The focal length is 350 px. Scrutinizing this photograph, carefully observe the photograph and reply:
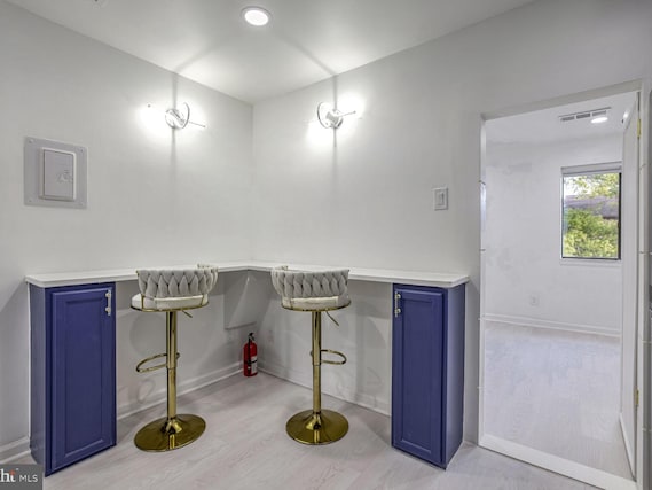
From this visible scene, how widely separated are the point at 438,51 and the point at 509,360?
2807 millimetres

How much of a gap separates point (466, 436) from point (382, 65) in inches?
95.7

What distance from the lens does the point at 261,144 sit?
3157mm

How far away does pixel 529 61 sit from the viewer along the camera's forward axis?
1.86 metres

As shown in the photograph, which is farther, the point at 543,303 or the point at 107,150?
the point at 543,303

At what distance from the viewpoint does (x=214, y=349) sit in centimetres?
291

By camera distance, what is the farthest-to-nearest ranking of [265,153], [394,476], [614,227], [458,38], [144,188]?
[614,227] > [265,153] > [144,188] > [458,38] > [394,476]

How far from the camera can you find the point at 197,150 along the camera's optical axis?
2.79m

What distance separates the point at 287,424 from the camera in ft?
7.28

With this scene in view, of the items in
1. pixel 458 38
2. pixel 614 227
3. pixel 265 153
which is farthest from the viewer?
pixel 614 227

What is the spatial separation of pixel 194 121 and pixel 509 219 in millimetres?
4187

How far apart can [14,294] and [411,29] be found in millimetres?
2693

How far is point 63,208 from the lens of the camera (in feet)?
6.91

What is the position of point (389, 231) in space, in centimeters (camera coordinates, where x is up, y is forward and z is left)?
(9, 241, -43)

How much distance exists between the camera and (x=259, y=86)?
2862mm

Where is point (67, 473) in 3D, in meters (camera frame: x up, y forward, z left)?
(-1.14, 1.77, 1.29)

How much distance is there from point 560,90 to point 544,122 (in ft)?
8.05

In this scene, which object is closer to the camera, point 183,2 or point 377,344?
point 183,2

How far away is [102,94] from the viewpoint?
7.40 ft

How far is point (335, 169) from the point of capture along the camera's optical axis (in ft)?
8.83

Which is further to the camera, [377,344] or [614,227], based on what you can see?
[614,227]

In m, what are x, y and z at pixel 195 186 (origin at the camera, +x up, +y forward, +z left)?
(0.46, 2.78, 1.03)

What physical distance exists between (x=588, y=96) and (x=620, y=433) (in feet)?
6.41
